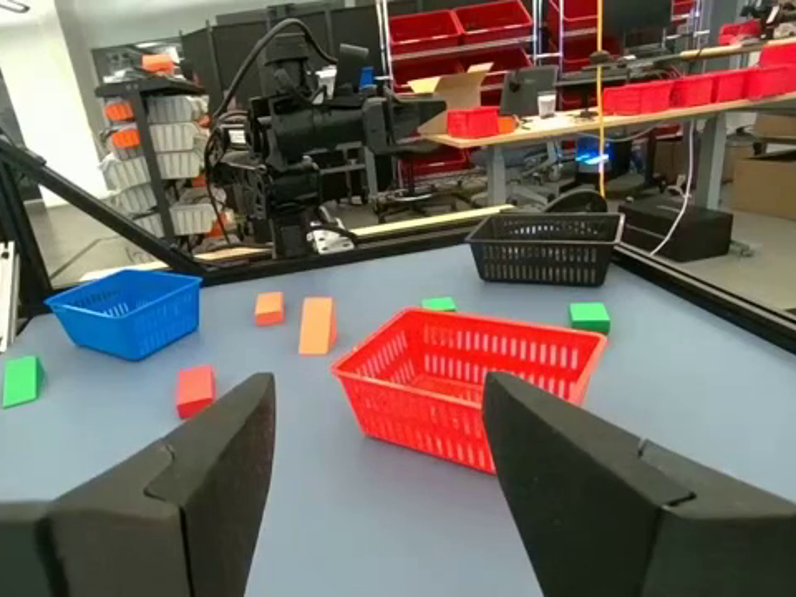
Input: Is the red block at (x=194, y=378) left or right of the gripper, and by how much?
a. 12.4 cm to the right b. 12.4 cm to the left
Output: b.
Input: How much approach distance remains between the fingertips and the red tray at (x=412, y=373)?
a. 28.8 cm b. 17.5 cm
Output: a.
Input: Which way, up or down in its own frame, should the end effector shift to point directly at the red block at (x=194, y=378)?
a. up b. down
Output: b.
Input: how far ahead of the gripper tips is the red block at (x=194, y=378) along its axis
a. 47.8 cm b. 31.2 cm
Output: b.
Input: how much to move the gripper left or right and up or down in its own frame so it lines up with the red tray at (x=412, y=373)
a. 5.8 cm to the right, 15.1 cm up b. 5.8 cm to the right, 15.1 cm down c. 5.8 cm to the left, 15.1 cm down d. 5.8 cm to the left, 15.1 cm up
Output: b.
